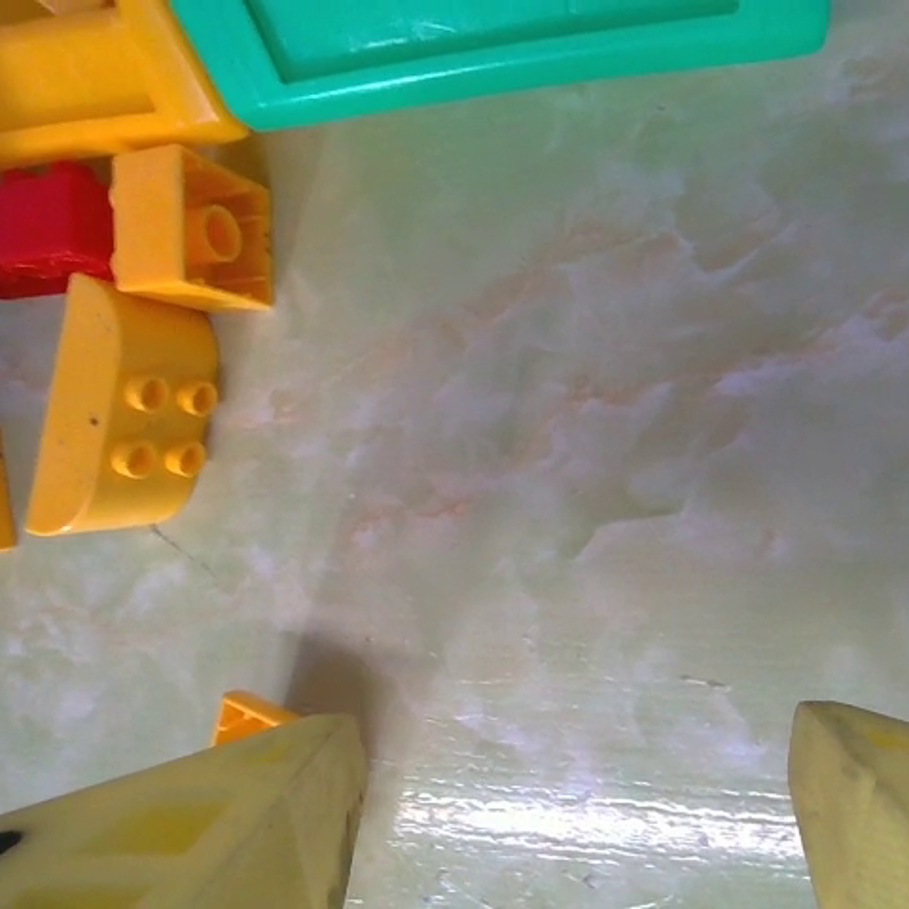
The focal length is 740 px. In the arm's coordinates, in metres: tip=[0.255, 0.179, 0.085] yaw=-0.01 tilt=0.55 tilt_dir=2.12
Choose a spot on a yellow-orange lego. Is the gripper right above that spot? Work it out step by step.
Yellow-orange lego: pixel (133, 396)
Going straight down, the gripper lands at: (677, 627)
Error right in the picture ≈ -0.120 m
Error up in the picture ≈ 0.055 m
Picture right, in the arm's axes = (cos(yaw), sin(yaw)) = (cos(-0.01), sin(-0.01)) = (1.000, -0.010)
Picture up, in the arm's axes = (-sin(yaw), cos(yaw)) = (0.010, 1.000)
Move = error right · picture right + error up · picture up = -0.120 · (1.000, -0.010) + 0.055 · (0.010, 1.000) = (-0.119, 0.056) m
New position = tip + move = (0.255, 0.179) + (-0.119, 0.056) = (0.136, 0.235) m
Distance to move = √((-0.119)² + 0.056²) = 0.132 m
Lined up (within 0.02 m)? 0.132 ≥ 0.02, so no
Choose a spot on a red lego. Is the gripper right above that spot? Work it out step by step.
Red lego: pixel (33, 228)
Going straight down, the gripper lands at: (677, 627)
Error right in the picture ≈ -0.145 m
Error up in the picture ≈ 0.097 m
Picture right, in the arm's axes = (cos(yaw), sin(yaw)) = (cos(-0.01), sin(-0.01)) = (1.000, -0.010)
Picture up, in the arm's axes = (-sin(yaw), cos(yaw)) = (0.010, 1.000)
Move = error right · picture right + error up · picture up = -0.145 · (1.000, -0.010) + 0.097 · (0.010, 1.000) = (-0.144, 0.098) m
New position = tip + move = (0.255, 0.179) + (-0.144, 0.098) = (0.111, 0.277) m
Distance to move = √((-0.144)² + 0.098²) = 0.174 m
Lined up (within 0.02 m)? 0.174 ≥ 0.02, so no
